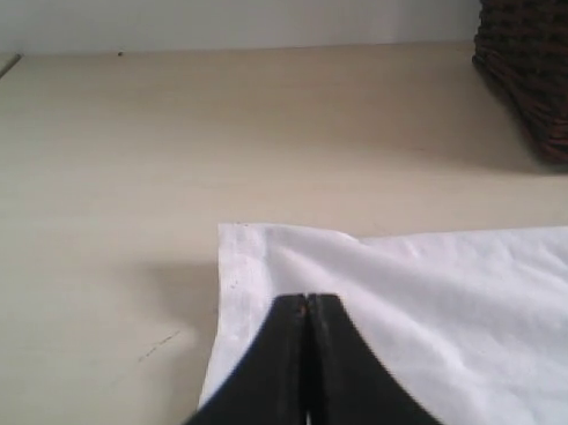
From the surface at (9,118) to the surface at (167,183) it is 20.9 cm.
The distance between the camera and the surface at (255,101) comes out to 55.5 cm.
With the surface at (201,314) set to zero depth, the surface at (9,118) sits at 21.3 cm.
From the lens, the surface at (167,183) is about 45.3 cm away.
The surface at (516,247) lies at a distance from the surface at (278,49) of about 39.7 cm.
